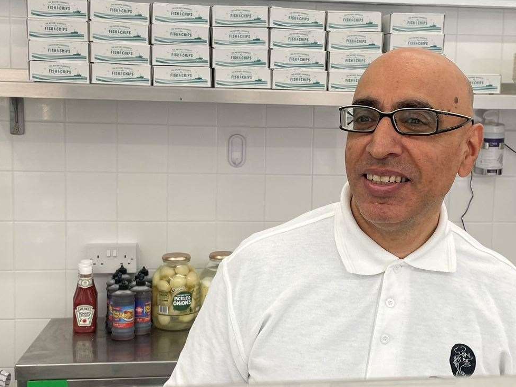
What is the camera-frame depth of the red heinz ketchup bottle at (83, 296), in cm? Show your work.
Edge pixels: (85, 259), (85, 334)
True size across the view ≈ 25.2 cm
Size in pixels = 334 - 259 = 75 px
Focal length ≈ 700 px
Distance = focal length × true size / size in pixels = 700 × 25.2 / 75 = 235.2 cm
